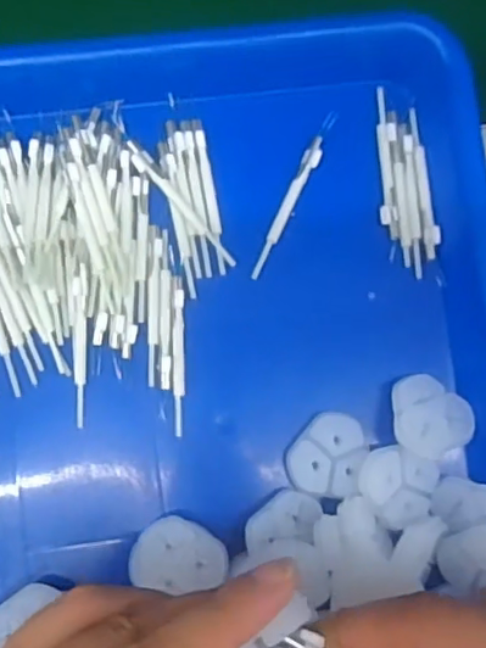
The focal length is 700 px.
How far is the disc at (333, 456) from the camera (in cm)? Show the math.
Edges: (343, 413), (314, 496)
Actual size ≈ 3.8 cm
Apparent size = sqrt((343 - 314)^2 + (496 - 413)^2) = 88 px
Depth = focal length * actual size / apparent size = 700 * 3.8 / 88 = 30.2 cm
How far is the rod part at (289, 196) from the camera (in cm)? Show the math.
Edges: (332, 113), (254, 280)
Actual size ≈ 8.2 cm
Apparent size = sqrt((332 - 254)^2 + (280 - 113)^2) = 184 px
Depth = focal length * actual size / apparent size = 700 * 8.2 / 184 = 31.2 cm
